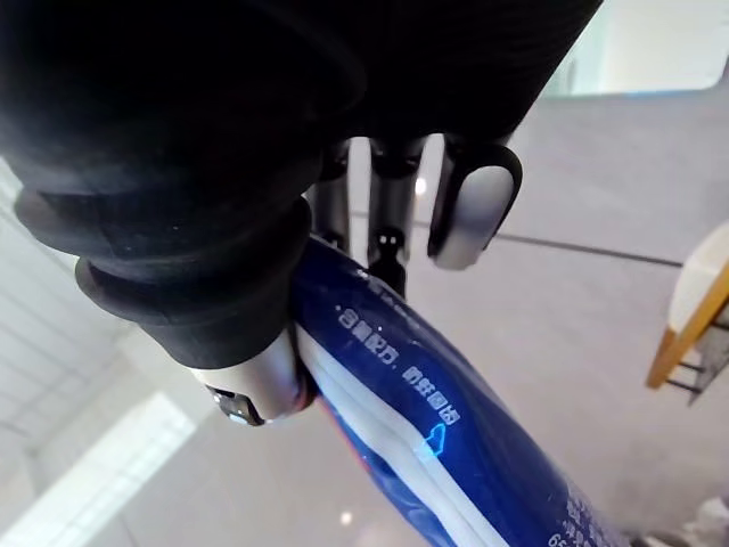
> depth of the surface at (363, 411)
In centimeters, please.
9.9
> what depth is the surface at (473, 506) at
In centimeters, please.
9.7
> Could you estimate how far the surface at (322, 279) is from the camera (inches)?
3.9
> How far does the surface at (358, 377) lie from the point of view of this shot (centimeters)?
9.7
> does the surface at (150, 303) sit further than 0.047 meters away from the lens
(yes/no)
Yes.
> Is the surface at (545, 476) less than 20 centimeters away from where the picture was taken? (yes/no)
Yes.
